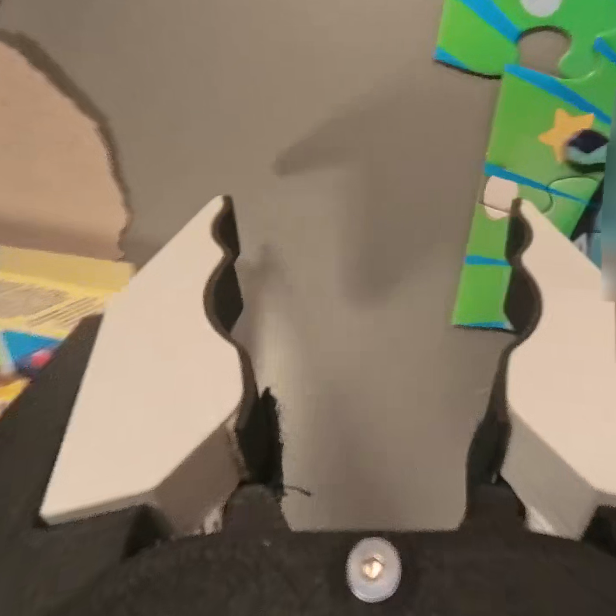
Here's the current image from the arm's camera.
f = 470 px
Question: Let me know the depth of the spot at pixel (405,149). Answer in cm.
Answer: 14.5 centimetres.

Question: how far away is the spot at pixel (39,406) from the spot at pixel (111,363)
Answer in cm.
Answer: 1.1 centimetres.

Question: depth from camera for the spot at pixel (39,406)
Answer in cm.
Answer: 8.2 centimetres.

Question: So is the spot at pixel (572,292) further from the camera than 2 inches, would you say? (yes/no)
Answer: Yes.

